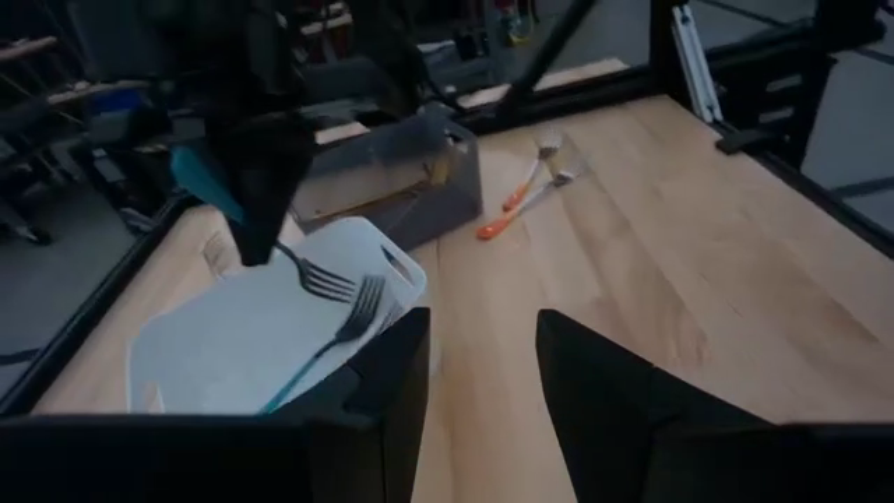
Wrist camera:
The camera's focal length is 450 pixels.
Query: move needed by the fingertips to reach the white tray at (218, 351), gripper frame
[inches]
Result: Left: 7.9 inches, then down: 5.7 inches, then forward: 8.8 inches
